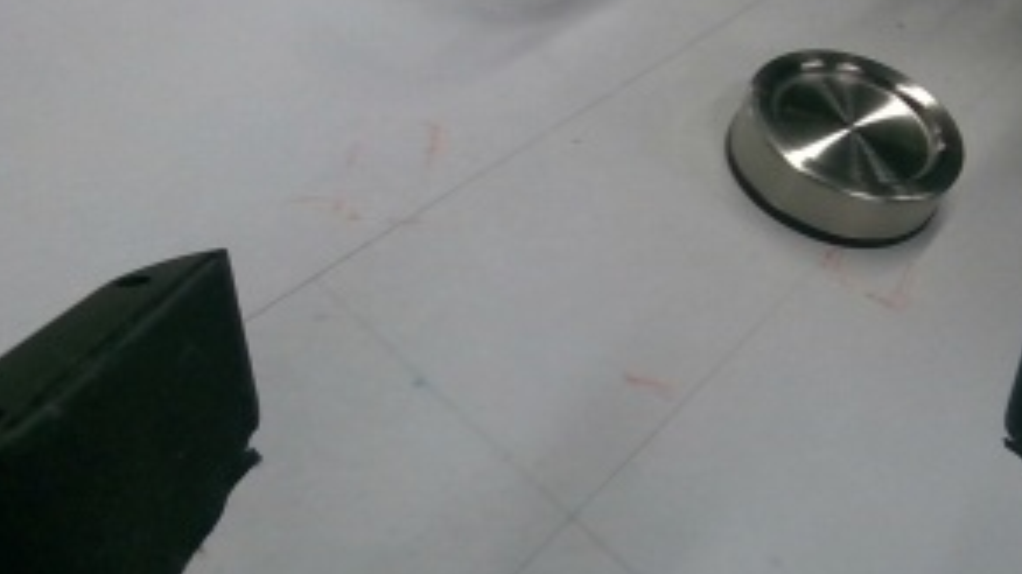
From this photo, how wide is the lid?
Answer:
About 6.6 cm.
